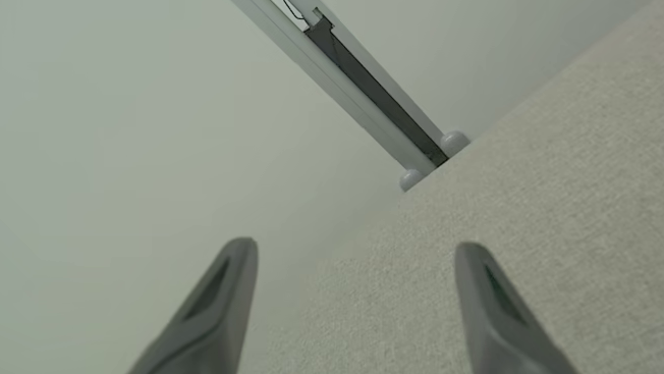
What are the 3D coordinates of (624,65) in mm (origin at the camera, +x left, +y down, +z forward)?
(-187, -78, 318)

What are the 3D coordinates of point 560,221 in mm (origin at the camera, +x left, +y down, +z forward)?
(-119, 17, 251)

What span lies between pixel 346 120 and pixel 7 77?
0.48 m

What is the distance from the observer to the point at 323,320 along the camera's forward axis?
36.8 centimetres

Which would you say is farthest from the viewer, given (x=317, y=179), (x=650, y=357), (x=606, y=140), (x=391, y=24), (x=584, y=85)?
(x=317, y=179)

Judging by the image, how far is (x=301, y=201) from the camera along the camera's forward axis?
819 millimetres

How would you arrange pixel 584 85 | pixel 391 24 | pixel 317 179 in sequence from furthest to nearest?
pixel 317 179, pixel 391 24, pixel 584 85

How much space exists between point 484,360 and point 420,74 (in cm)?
68.7

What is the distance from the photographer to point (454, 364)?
0.23m

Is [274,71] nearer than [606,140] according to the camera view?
No

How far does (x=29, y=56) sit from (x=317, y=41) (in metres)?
0.40

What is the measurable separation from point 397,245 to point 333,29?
1.429 feet

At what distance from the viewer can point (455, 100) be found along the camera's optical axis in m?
0.74

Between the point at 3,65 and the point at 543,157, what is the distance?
754 mm

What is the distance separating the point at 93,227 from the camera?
858 mm

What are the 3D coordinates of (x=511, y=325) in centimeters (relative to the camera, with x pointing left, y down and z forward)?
(-3.0, 2.3, 7.9)

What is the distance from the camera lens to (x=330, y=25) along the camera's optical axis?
716 mm

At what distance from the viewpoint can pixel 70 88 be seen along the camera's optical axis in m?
0.76

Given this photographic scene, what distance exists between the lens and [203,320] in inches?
3.34

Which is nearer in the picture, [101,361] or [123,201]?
[123,201]

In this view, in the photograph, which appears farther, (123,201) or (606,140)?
(123,201)

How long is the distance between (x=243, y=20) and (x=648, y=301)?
0.64 meters

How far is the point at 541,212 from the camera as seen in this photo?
267 millimetres
